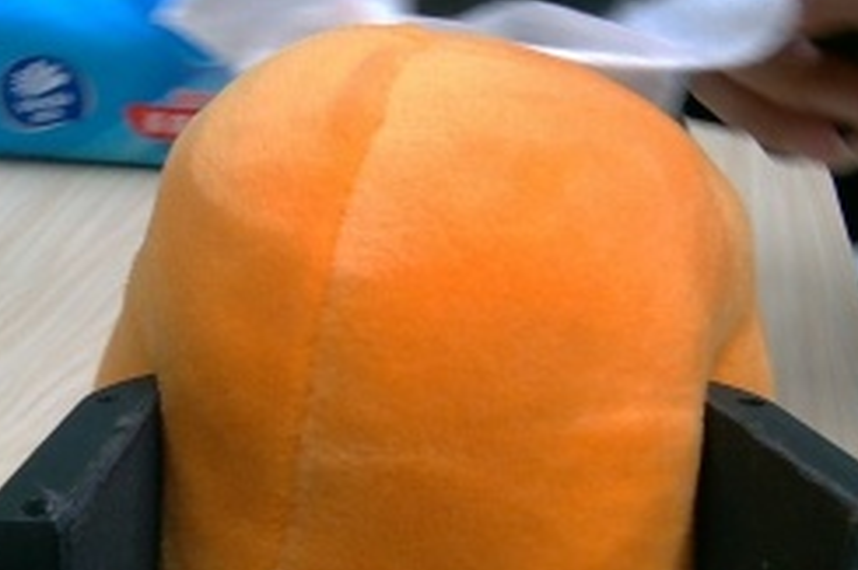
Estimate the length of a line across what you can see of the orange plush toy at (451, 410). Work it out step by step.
Physical size ~ 5.7 cm
Opposite edges: (162, 410), (702, 410)
Apparent size = 702 - 162 = 540 px
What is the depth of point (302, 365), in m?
0.072
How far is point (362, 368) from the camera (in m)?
0.071
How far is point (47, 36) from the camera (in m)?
0.275
